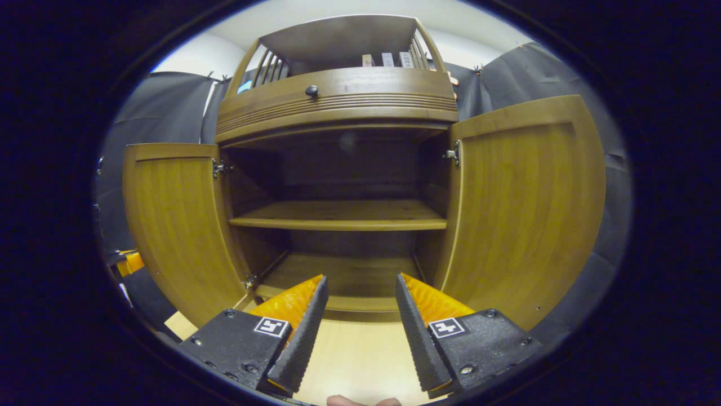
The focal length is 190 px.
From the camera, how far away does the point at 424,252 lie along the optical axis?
1.824 feet

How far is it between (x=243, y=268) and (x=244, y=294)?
0.100 meters

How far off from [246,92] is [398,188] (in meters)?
0.591

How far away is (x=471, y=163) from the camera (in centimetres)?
25.9

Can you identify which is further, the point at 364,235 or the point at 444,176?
the point at 364,235

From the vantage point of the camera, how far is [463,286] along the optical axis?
0.279 meters

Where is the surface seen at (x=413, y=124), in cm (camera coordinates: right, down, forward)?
(9.7, -17.5, 29.6)

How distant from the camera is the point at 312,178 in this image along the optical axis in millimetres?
641

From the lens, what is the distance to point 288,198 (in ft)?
2.156

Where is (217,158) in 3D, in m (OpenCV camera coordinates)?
(-0.344, -0.133, 0.315)

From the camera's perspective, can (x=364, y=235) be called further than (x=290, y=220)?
Yes

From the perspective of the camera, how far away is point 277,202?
583 mm

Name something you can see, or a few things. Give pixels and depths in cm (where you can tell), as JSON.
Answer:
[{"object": "wooden shoe cabinet", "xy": [338, 106], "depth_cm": 28.6}, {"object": "pale wooden tabletop", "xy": [350, 360]}, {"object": "dark knob", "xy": [311, 90], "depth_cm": 27.0}, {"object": "bare shelf", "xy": [338, 217], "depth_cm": 41.8}]

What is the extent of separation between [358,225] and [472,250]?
22.6cm

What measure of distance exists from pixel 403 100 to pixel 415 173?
0.370m

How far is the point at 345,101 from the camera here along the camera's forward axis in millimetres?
284

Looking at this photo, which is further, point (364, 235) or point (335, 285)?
point (364, 235)

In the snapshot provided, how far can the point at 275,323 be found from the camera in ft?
0.217
